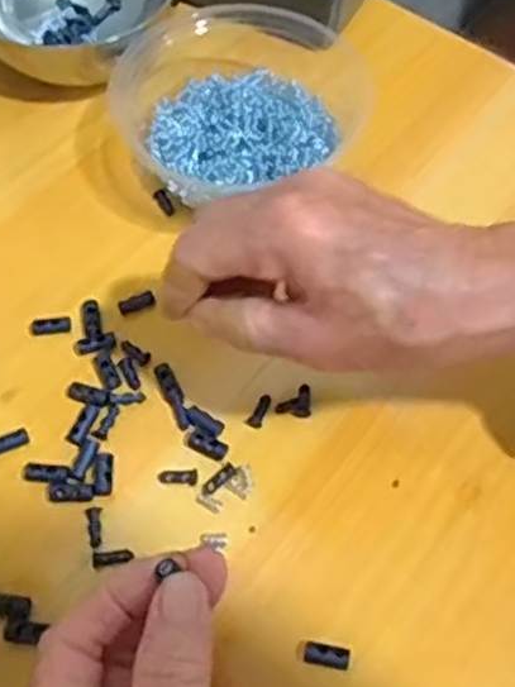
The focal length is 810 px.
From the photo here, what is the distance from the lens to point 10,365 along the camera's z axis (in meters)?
0.410

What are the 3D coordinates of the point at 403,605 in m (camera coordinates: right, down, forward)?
(0.062, 0.110, 0.354)

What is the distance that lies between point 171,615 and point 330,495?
12.1 centimetres

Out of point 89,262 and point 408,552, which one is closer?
point 408,552

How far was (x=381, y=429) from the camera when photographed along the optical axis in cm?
39.1

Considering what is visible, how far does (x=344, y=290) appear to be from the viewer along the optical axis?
0.278 m

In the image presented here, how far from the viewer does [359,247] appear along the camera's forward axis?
27.7cm

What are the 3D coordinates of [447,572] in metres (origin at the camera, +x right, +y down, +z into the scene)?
(0.083, 0.098, 0.359)

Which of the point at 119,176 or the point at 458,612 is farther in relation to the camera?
the point at 119,176

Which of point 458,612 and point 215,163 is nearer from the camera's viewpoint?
point 458,612

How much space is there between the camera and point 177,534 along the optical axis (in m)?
0.368

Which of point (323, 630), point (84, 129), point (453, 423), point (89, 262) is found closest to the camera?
point (323, 630)

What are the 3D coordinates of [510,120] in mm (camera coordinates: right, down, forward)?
(170, -149, 523)

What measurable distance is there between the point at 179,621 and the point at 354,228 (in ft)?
0.461

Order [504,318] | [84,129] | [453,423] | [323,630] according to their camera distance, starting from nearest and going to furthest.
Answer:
[504,318]
[323,630]
[453,423]
[84,129]

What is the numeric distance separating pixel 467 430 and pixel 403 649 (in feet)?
0.335

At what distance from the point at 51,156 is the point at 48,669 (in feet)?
0.975

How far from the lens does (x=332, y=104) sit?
1.500 ft

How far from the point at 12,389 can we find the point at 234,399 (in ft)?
0.347

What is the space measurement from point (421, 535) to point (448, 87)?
1.033 ft

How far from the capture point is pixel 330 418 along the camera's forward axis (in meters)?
0.394

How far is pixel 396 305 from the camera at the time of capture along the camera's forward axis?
0.910 feet

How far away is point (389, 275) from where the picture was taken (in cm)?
27.8
